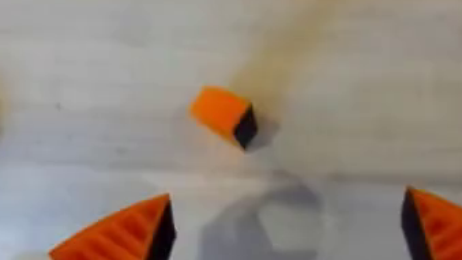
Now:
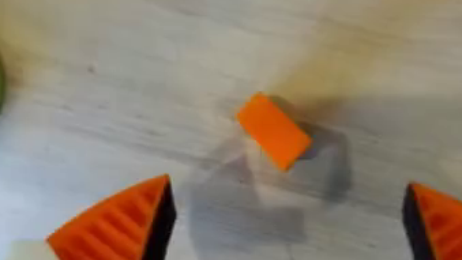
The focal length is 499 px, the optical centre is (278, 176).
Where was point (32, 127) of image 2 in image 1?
[11, 166]
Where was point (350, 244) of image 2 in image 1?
[319, 216]
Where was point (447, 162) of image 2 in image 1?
[389, 126]
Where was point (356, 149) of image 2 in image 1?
[306, 130]
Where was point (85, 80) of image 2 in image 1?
[55, 116]
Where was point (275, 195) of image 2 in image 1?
[242, 185]
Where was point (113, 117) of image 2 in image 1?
[84, 143]
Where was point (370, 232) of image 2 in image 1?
[334, 202]
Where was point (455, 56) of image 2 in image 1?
[373, 36]
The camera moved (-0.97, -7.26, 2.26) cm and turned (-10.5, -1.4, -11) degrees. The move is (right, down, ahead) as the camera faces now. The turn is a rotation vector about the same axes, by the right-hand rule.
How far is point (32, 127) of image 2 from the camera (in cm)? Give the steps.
Same point in image 1: (11, 166)
Lens distortion: small
With the camera's turn undone = (11, 166) rotated by (10.5, 1.4, 11) degrees = (34, 23)
Disparity in y = 23 − 127 = -104 px
Pixels from centre = 23 − 176 = -153 px
Depth = (focal length × move down − pixels from centre × move ahead) / disparity = (499 × (-7.26) − (-153) × 2.26) / (-104) = (-3622.74 − (-345.78)) / (-104) = -3276.96 / (-104) = 31.5 cm
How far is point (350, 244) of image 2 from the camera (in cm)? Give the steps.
Same point in image 1: (319, 216)
Lens distortion: small
With the camera's turn undone = (319, 216) rotated by (10.5, 1.4, 11) degrees = (332, 133)
Disparity in y = 133 − 244 = -111 px
Pixels from centre = 133 − 176 = -43 px
Depth = (focal length × move down − pixels from centre × move ahead) / disparity = (499 × (-7.26) − (-43) × 2.26) / (-111) = (-3622.74 − (-97.18)) / (-111) = -3525.56 / (-111) = 31.8 cm
